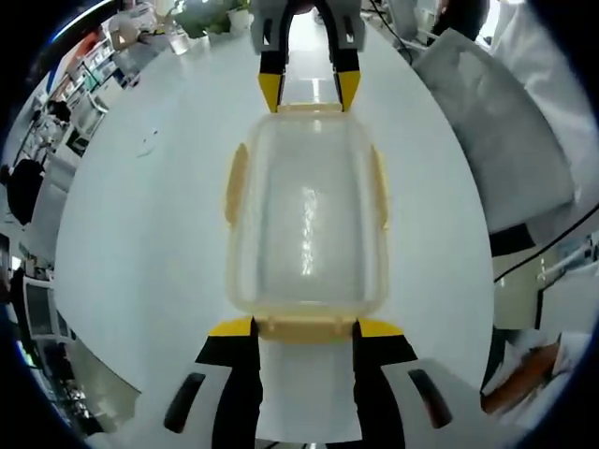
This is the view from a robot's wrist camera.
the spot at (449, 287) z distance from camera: 188 millimetres
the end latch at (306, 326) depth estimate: 107 millimetres
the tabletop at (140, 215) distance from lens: 247 millimetres
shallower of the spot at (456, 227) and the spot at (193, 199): The spot at (456, 227)
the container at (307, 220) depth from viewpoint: 202 millimetres
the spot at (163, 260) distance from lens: 222 millimetres
